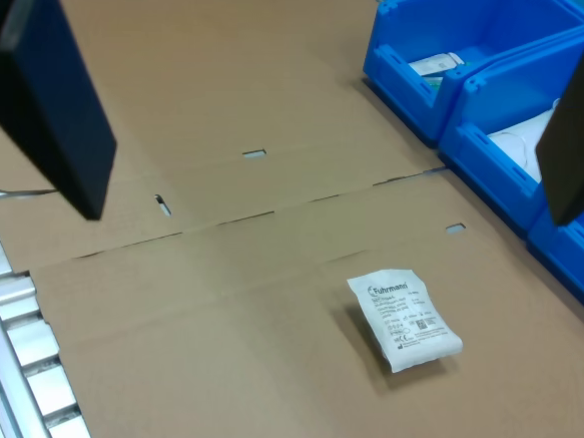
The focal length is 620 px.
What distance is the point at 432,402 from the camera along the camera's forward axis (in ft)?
1.610

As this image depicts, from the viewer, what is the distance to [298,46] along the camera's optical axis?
32.54 inches

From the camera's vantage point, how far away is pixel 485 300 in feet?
1.933

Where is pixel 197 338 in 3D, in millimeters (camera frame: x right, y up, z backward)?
(-71, -90, -471)

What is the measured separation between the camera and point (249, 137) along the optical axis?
2.165ft

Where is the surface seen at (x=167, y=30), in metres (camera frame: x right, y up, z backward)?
(-0.151, 0.230, -0.760)

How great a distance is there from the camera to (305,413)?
45.2cm

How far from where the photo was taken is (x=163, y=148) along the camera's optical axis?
1.996 ft

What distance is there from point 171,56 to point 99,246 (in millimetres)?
304

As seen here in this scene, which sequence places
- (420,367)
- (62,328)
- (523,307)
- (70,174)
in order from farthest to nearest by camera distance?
(523,307) > (420,367) > (62,328) > (70,174)

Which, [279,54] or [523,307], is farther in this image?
[279,54]

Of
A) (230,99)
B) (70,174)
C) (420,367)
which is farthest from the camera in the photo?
(230,99)

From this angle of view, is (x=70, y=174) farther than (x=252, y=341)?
No

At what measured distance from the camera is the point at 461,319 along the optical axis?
563 millimetres

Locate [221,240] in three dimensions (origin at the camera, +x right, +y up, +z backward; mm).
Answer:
(-62, -19, -546)

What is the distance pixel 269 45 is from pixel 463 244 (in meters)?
0.367

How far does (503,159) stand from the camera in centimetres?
66.2

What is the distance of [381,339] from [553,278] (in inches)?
10.11

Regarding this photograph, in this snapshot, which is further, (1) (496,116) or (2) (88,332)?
(1) (496,116)

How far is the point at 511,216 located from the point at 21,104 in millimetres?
642

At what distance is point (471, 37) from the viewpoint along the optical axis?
0.881m

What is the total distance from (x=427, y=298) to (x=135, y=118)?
336 mm

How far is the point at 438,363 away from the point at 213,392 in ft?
0.636
